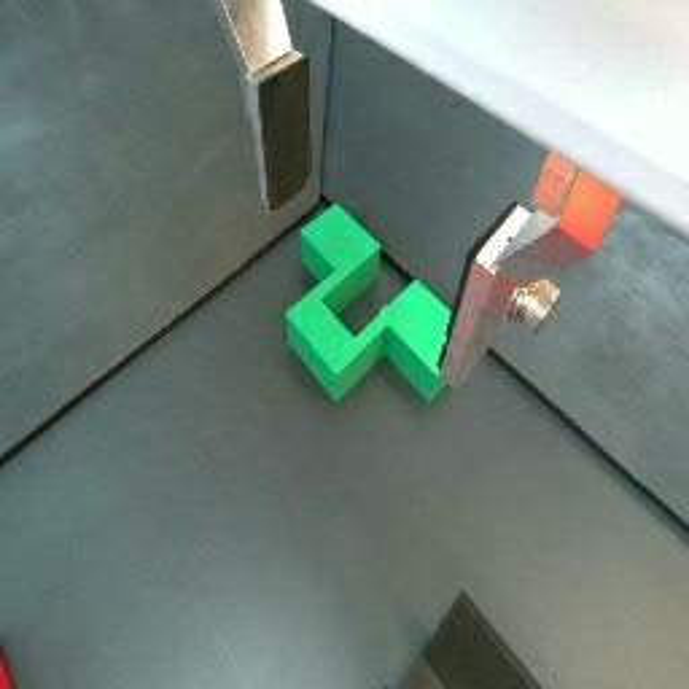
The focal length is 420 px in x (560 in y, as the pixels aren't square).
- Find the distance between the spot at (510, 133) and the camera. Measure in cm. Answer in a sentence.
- The spot at (510, 133) has a depth from the camera of 34.2 centimeters.
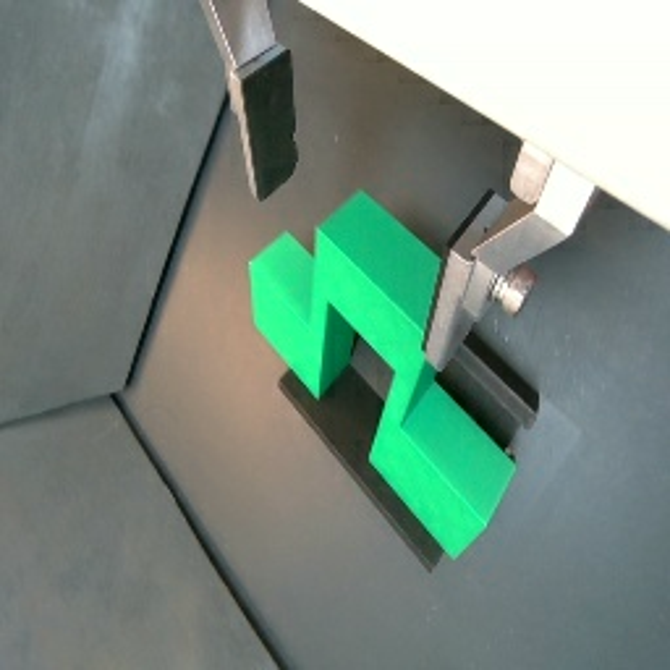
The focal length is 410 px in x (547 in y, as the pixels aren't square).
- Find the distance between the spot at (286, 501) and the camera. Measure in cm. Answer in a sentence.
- The spot at (286, 501) has a depth from the camera of 30.3 centimeters.
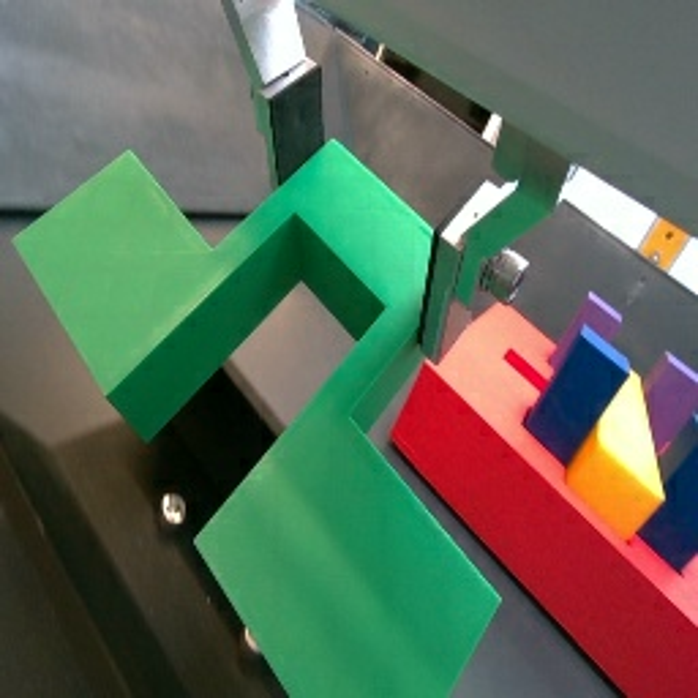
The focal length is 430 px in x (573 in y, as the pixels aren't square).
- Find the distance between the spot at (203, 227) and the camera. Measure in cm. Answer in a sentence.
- The spot at (203, 227) has a depth from the camera of 36.8 centimeters.
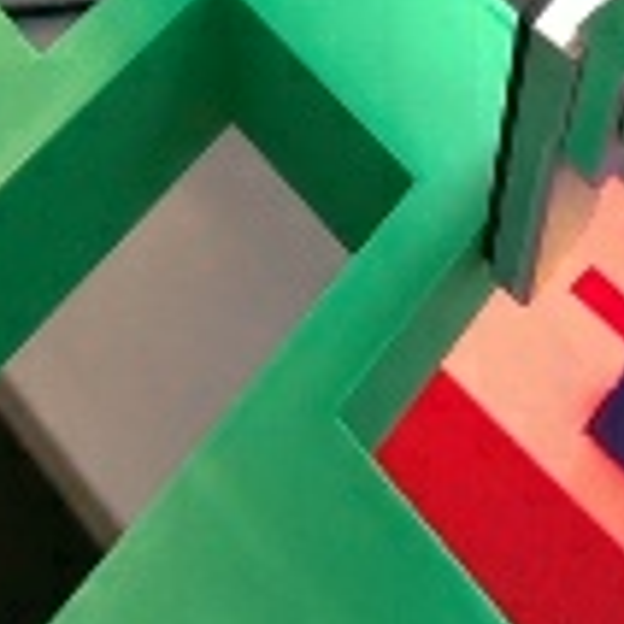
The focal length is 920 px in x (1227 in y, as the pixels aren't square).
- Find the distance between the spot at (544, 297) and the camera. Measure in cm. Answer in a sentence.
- The spot at (544, 297) has a depth from the camera of 34.7 centimeters.
